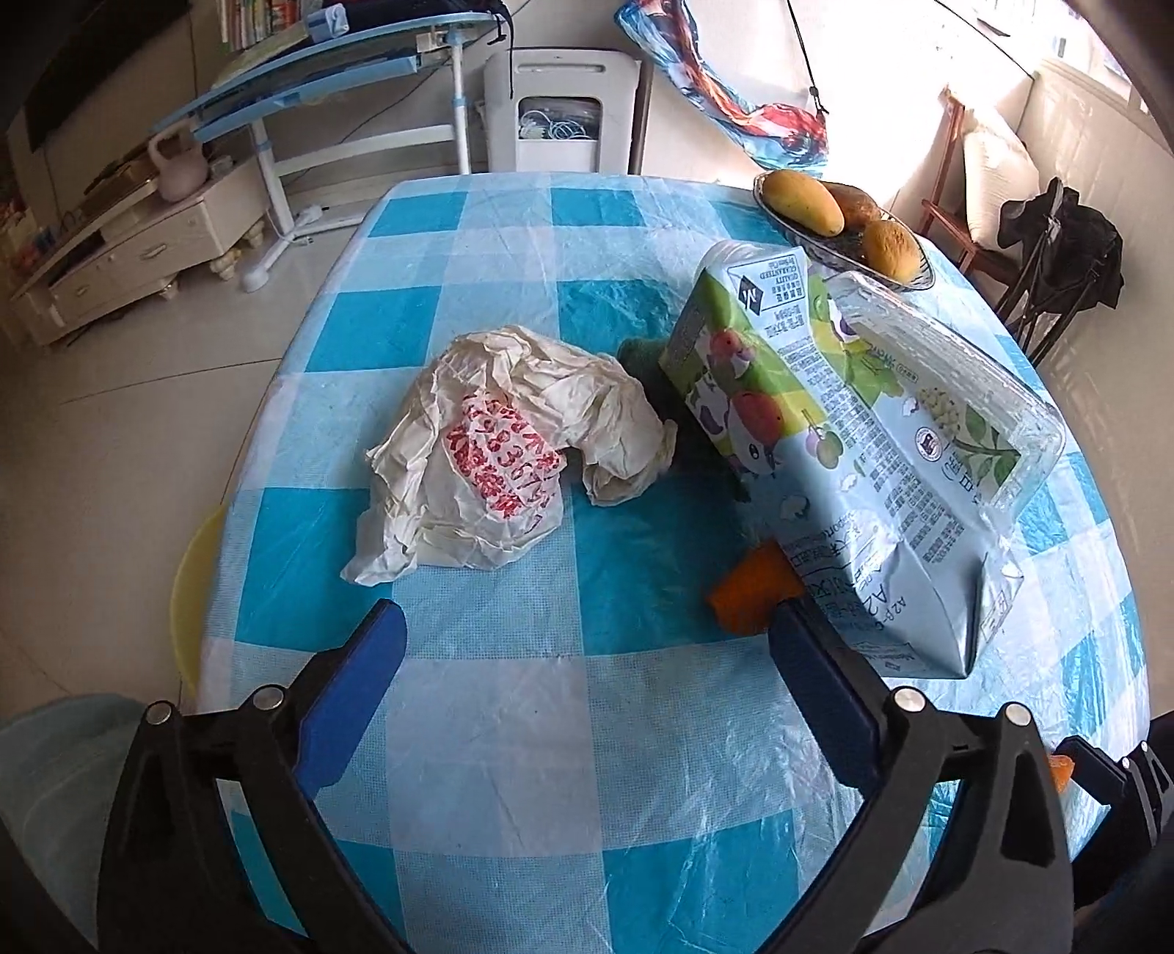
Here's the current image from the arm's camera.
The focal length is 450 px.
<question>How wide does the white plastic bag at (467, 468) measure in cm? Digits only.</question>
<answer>8.6</answer>
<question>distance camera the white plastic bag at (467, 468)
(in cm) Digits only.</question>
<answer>11.5</answer>
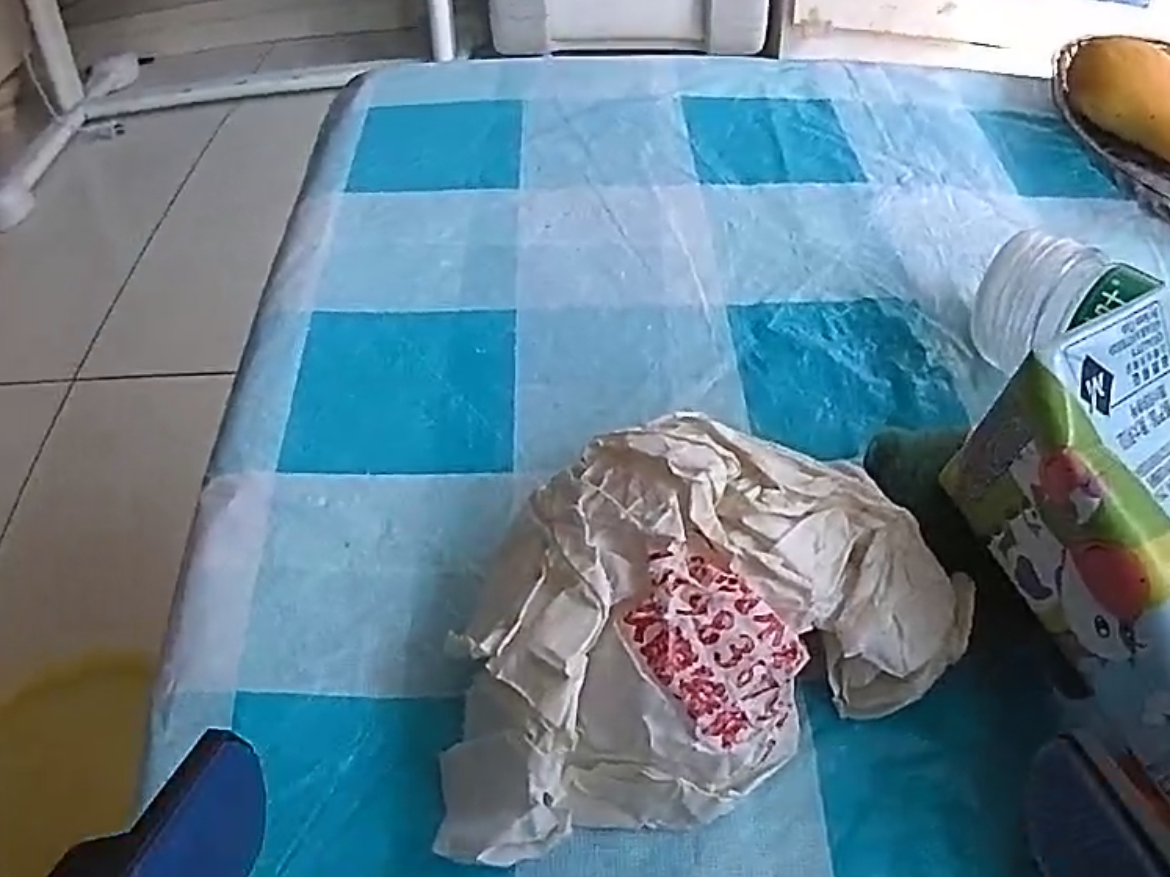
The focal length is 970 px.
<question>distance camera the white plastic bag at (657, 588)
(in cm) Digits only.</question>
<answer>15.9</answer>
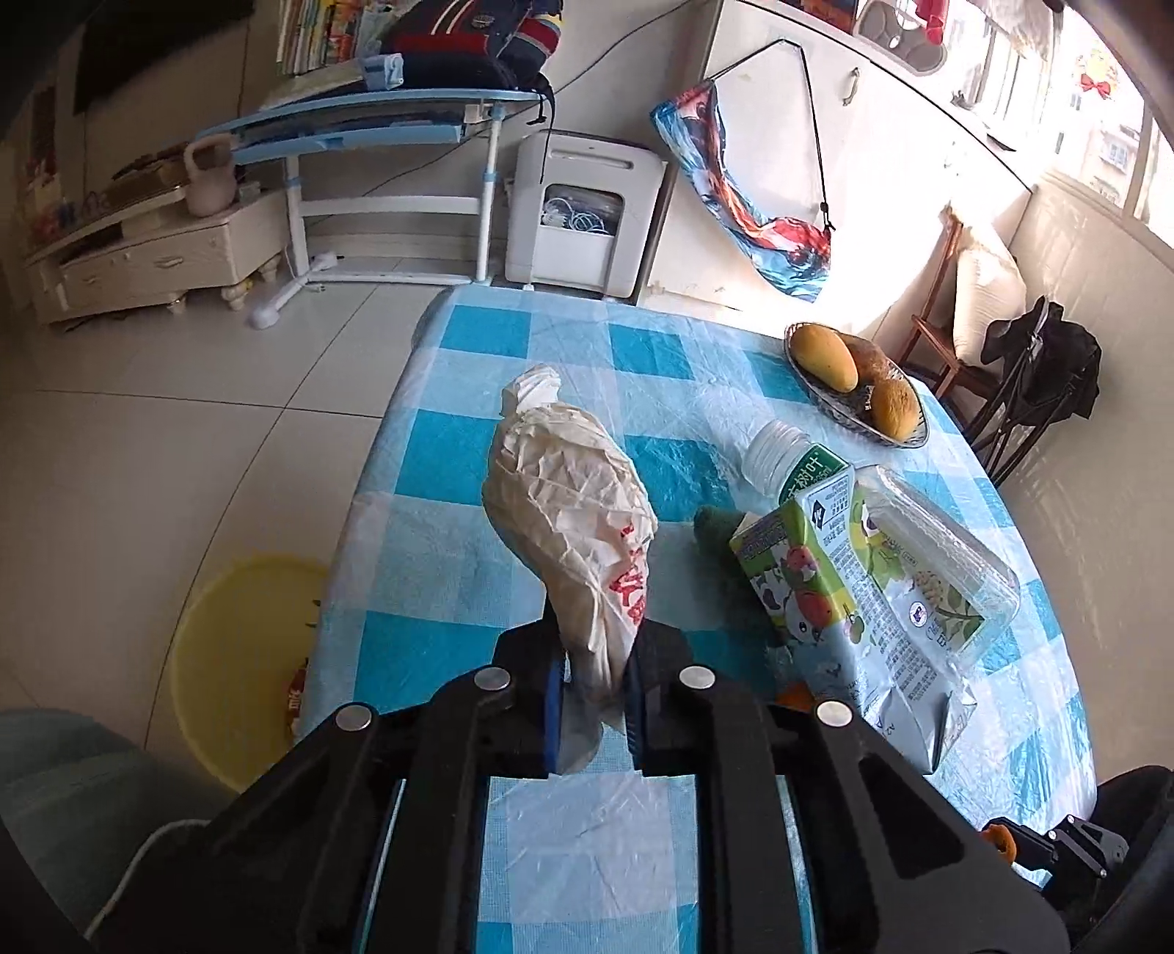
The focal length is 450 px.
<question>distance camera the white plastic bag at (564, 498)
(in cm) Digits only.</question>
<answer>9.8</answer>
